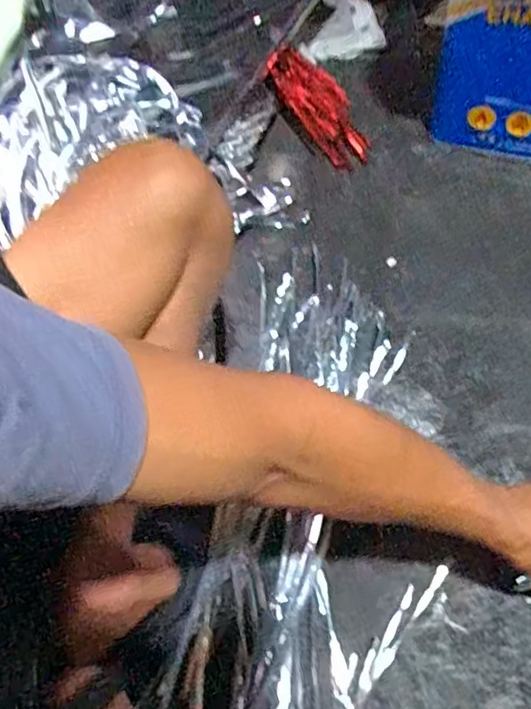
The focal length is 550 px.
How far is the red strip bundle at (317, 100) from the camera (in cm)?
75.7
